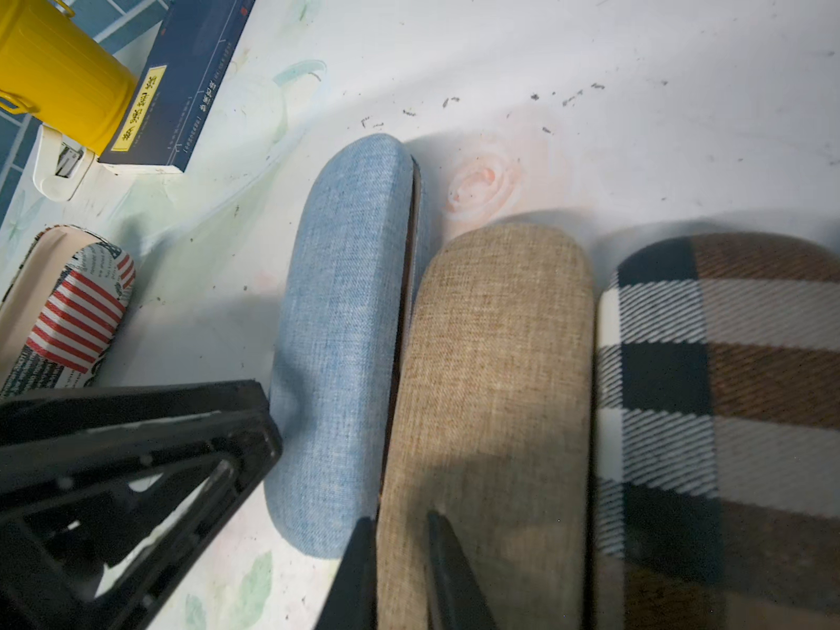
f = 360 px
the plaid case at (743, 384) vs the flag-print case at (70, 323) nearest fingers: plaid case
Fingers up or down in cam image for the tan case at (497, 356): up
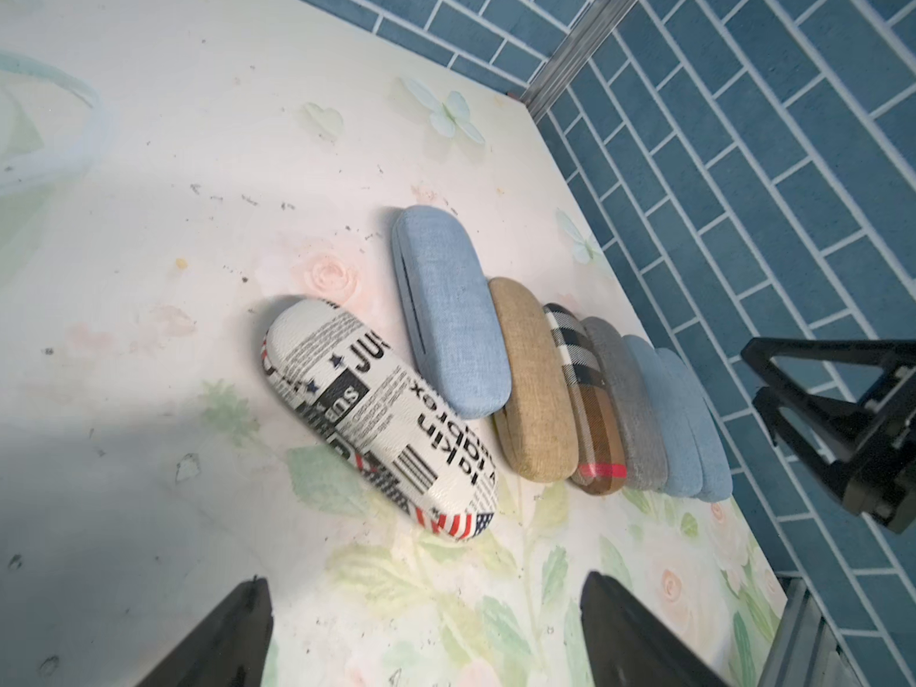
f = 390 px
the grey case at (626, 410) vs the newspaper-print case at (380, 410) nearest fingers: newspaper-print case
